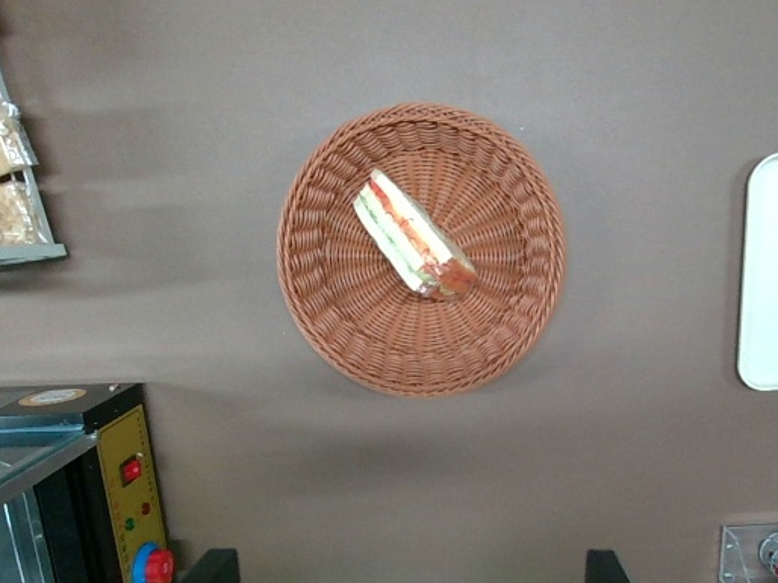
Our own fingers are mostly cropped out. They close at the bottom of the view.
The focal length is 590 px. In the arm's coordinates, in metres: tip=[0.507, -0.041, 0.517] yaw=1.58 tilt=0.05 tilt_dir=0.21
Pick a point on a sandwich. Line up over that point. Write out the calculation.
Sandwich: pixel (412, 236)
Going straight down, the gripper lands at: (442, 320)
Error right in the image ~ -0.025 m
Error up in the image ~ 0.090 m
Image right, in the arm's axes = (cos(yaw), sin(yaw)) = (cos(1.58), sin(1.58)) = (-0.009, 1.000)
Image up, in the arm's axes = (-sin(yaw), cos(yaw)) = (-1.000, -0.009)
Move = error right * image right + error up * image up = -0.025 * (-0.009, 1.000) + 0.090 * (-1.000, -0.009) = (-0.090, -0.026) m
Goal = tip + move = (0.507, -0.041) + (-0.090, -0.026) = (0.417, -0.067) m
Distance to move = sqrt((-0.090)**2 + (-0.026)**2) = 0.094 m
Lined up already (within 0.02 m)? 0.094 >= 0.02, so no
